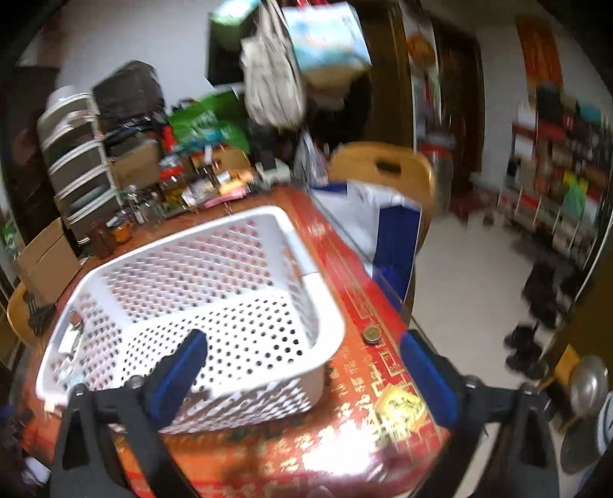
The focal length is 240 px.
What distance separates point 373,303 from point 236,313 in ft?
0.60

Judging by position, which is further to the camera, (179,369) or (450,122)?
(450,122)

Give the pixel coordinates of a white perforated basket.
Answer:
(214,291)

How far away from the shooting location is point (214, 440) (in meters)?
0.18

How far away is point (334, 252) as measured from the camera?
0.41m

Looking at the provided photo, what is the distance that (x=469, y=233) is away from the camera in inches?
64.96

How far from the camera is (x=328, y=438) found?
175mm

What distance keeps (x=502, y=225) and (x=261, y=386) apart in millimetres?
2569

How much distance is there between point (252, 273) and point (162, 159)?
3.552 ft

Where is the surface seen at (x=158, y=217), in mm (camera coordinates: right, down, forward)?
(-473, -149, 646)

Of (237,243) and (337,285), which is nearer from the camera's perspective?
(237,243)

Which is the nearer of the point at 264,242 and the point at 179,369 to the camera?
the point at 179,369

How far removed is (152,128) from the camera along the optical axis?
0.86m

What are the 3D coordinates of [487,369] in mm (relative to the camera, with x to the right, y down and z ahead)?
(879, 511, 786)

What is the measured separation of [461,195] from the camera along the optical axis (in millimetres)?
2077

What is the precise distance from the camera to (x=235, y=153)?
1.06 meters

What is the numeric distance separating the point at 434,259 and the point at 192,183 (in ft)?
4.95

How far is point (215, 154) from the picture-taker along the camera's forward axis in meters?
1.05
